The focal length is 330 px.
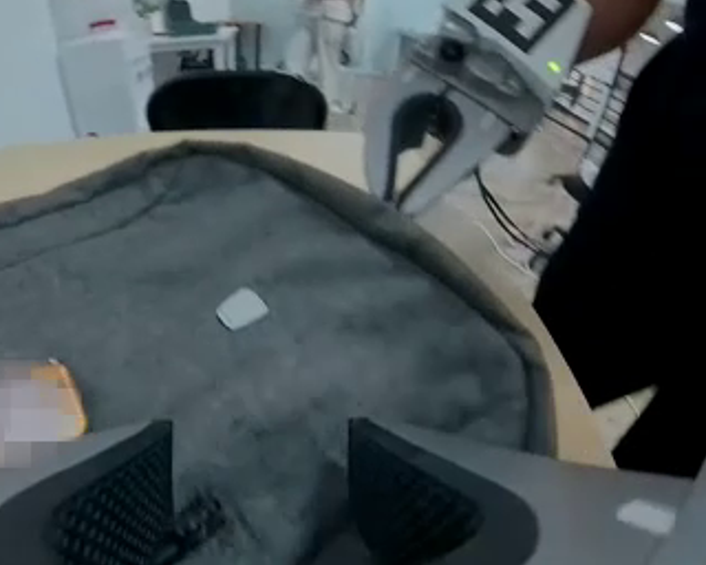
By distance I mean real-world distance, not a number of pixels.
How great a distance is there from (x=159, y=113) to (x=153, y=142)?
34.0cm

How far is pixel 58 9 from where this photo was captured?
600 millimetres

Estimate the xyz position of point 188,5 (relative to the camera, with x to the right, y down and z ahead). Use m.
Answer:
(-1.072, -2.066, 1.795)

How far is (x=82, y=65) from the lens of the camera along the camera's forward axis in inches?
29.29

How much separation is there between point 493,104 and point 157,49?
1.75m

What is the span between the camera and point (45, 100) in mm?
679

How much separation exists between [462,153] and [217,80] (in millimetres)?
567

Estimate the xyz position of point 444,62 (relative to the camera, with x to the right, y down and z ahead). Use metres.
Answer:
(0.069, -0.145, 0.207)

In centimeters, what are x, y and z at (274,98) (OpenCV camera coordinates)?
(-14.6, -38.5, 62.5)

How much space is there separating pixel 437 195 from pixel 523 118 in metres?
0.08

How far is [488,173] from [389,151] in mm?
2452

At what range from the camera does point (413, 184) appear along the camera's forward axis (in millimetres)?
219

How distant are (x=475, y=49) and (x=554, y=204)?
2520 mm

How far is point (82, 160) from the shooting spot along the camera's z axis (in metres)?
0.29

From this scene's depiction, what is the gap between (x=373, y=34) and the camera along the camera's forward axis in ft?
11.26

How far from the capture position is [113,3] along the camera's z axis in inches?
27.98

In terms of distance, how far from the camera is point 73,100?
80.0cm

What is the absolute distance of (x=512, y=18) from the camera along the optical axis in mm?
175
